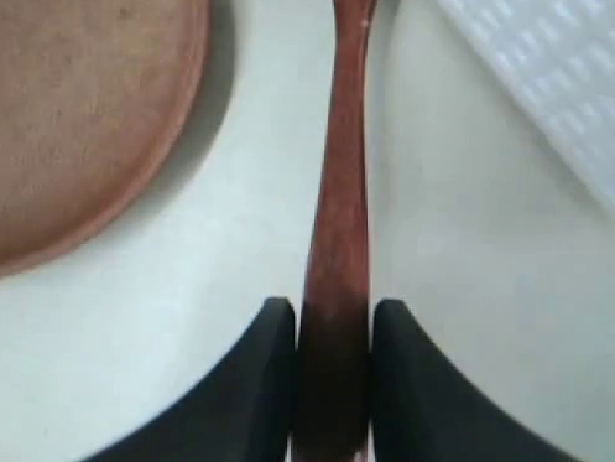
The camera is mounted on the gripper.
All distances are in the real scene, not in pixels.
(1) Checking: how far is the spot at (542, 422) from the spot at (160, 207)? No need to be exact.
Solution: 5in
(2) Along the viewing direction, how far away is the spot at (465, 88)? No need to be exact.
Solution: The depth is 7in.
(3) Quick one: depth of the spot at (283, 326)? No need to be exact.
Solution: The spot at (283, 326) sits about 4in away.
